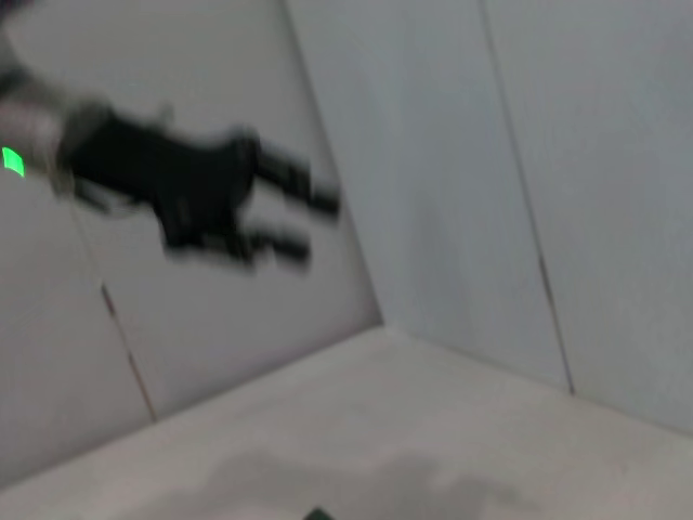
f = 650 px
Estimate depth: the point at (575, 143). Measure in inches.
21.6
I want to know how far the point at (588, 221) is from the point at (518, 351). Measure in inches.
8.4
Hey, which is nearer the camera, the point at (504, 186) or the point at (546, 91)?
point at (546, 91)
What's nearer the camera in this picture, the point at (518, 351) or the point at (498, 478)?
point at (498, 478)
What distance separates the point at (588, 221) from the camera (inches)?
22.4
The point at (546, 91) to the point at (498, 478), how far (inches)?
13.5
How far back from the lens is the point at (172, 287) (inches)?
36.0
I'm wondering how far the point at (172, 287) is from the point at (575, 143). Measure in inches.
23.0
